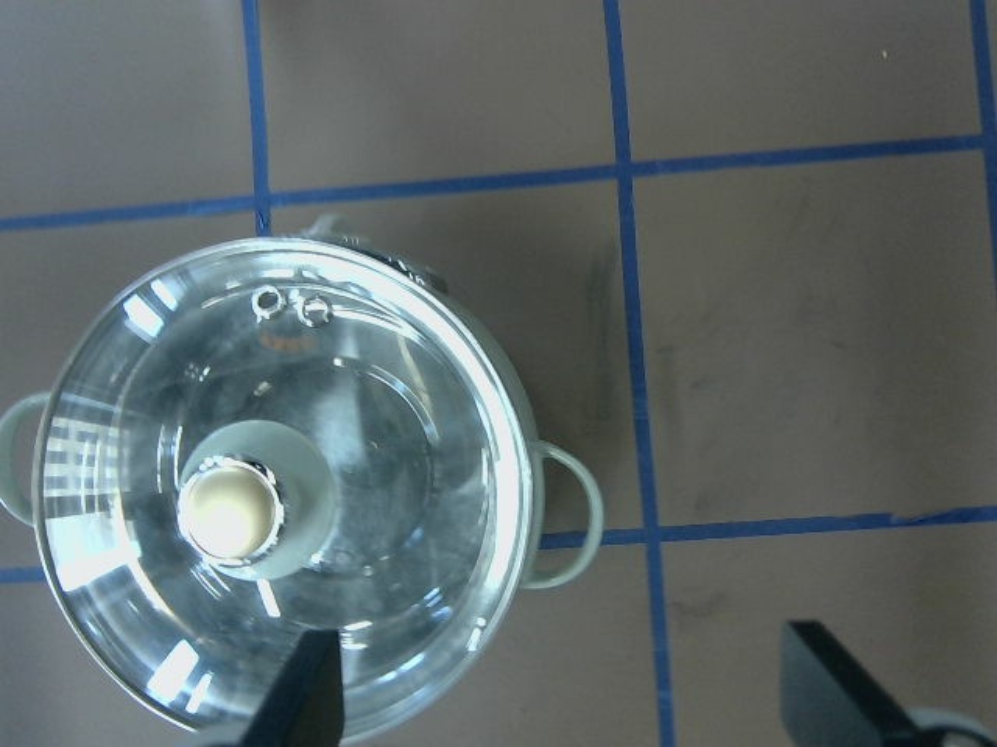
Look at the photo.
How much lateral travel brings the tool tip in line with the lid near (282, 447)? 10.6 centimeters left or so.
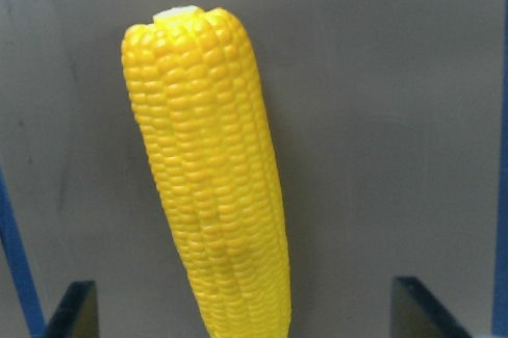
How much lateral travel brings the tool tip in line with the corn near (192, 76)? 1.6 centimeters left or so.
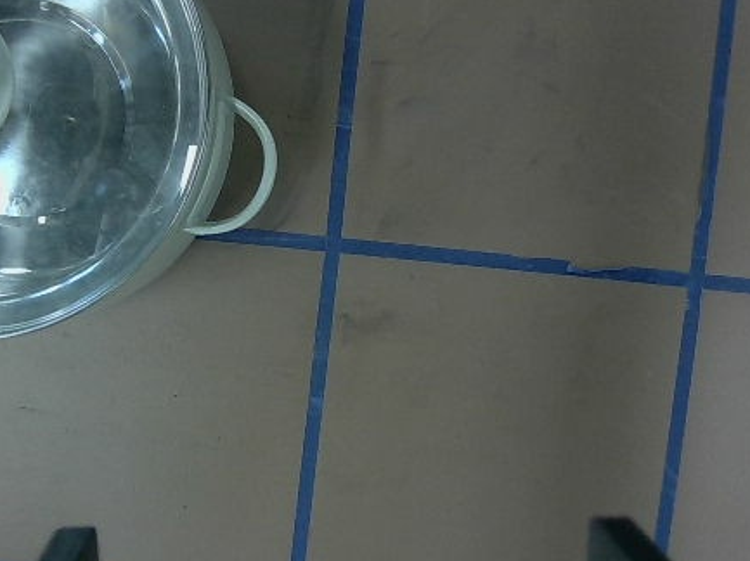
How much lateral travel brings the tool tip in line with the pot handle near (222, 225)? 4.5 centimeters left or so.
